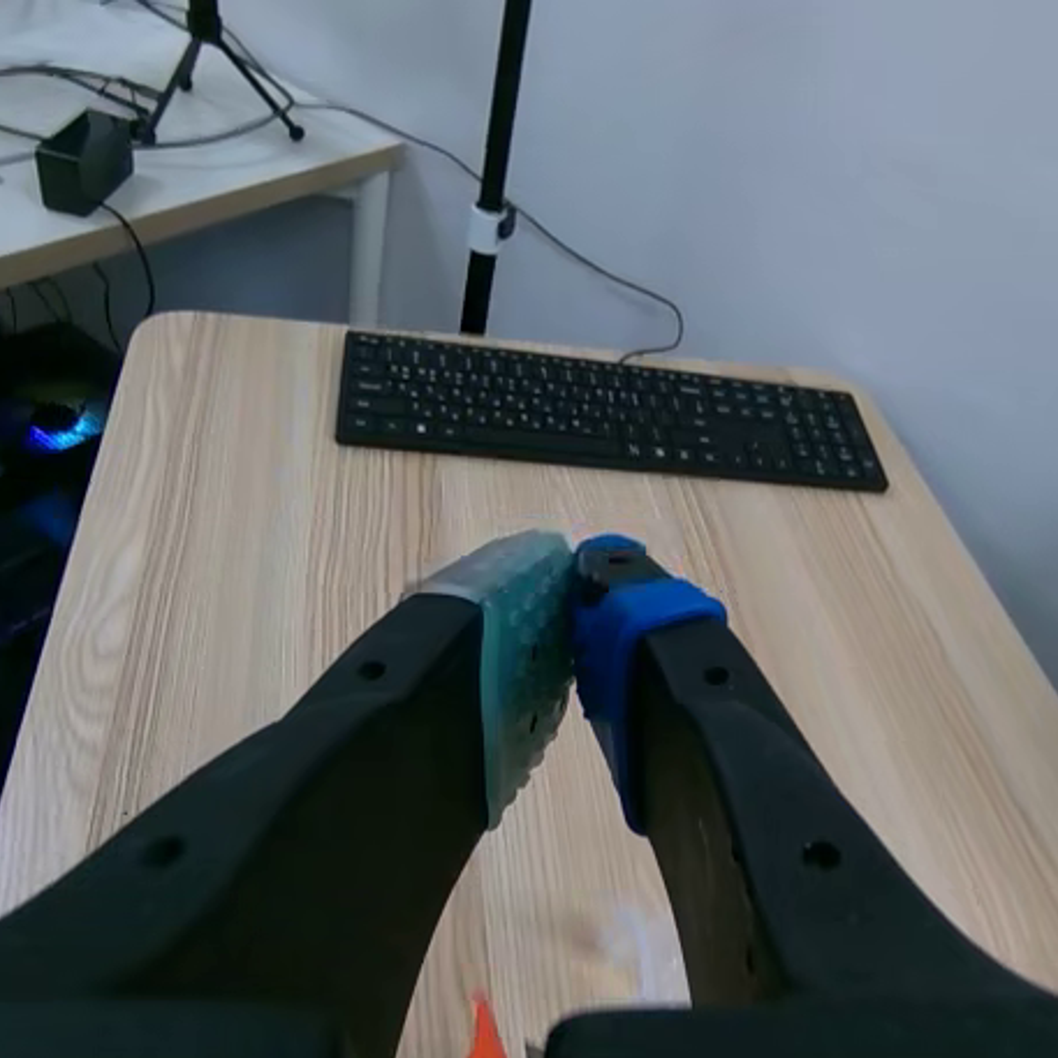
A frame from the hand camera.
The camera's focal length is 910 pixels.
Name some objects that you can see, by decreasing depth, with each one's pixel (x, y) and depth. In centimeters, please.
black pole: [491, 221]; 73.3 cm
black cube: [86, 160]; 70.3 cm
black keyboard: [420, 394]; 63.9 cm

